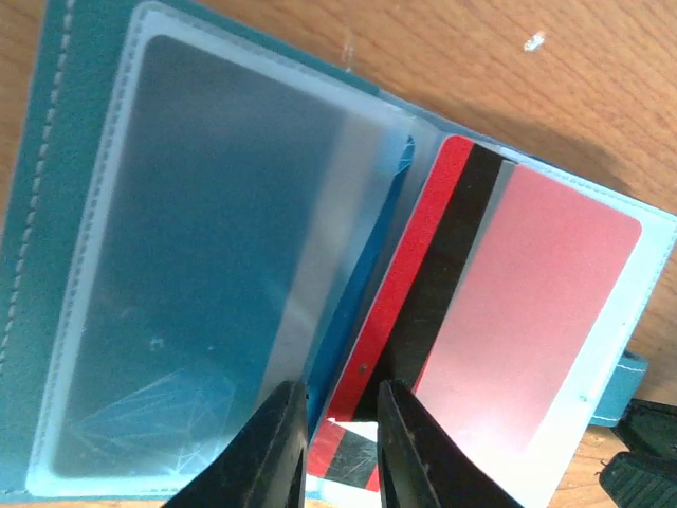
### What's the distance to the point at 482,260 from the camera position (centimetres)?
9.1

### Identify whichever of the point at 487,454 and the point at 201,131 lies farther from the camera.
point at 487,454

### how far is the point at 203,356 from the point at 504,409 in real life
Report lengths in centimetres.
7.4

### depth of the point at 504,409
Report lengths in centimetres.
10.3

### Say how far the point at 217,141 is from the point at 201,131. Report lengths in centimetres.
0.3

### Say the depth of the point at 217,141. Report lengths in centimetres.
8.2

